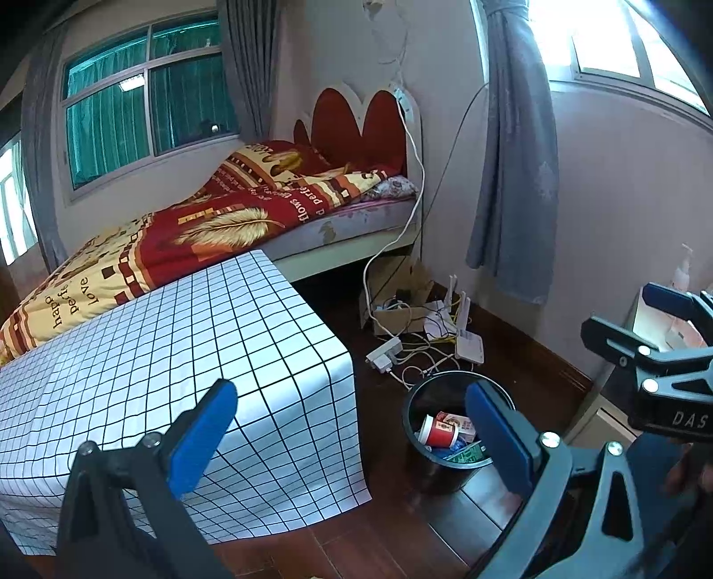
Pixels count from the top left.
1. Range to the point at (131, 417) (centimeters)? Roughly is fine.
I'd say 28 centimeters.
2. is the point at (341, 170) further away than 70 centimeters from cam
yes
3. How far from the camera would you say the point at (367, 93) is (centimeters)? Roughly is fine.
109 centimeters.
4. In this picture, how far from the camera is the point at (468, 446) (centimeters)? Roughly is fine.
Looks like 51 centimeters.
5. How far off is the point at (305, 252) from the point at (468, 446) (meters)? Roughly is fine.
Best guess: 0.77 meters.
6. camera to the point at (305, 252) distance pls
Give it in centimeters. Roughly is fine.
The camera is 92 centimeters from the point at (305, 252).
